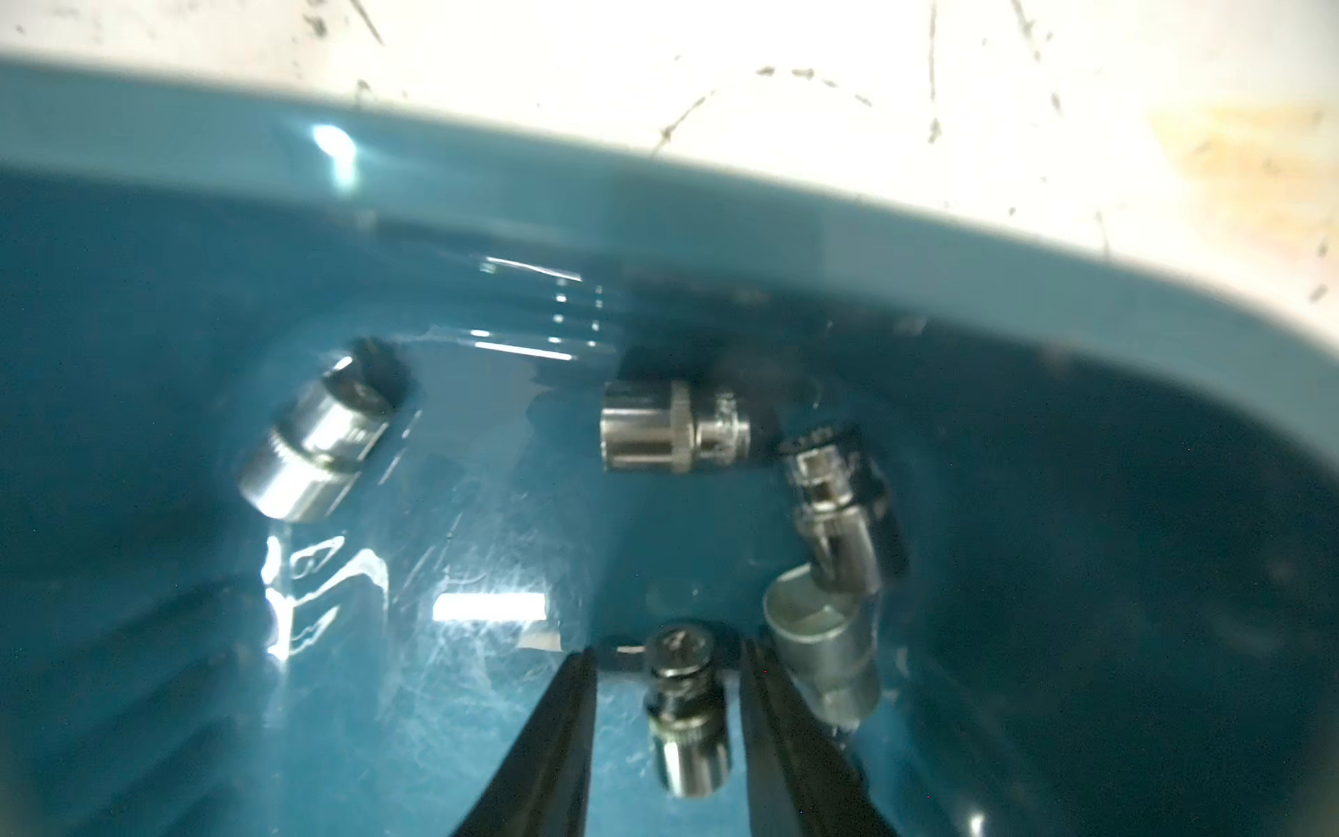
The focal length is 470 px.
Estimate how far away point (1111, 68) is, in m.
0.086
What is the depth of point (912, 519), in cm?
9.2
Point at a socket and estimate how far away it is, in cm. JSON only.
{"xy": [686, 717], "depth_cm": 9.3}
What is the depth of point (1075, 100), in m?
0.087
